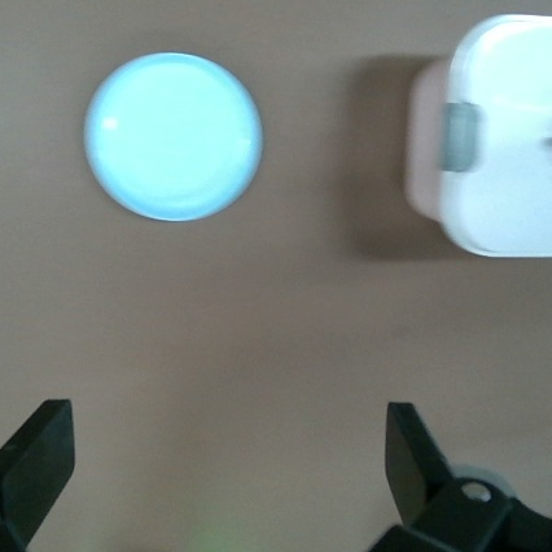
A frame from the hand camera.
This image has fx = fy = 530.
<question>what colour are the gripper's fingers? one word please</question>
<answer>black</answer>
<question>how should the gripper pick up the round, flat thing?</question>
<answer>grip it gently by the rim</answer>
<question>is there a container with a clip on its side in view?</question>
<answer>yes, there's one at the right edge of the photo.</answer>
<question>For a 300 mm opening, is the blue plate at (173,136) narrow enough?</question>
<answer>yes</answer>
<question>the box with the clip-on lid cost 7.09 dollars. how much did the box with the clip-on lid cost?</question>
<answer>it cost 7.09 dollars.</answer>
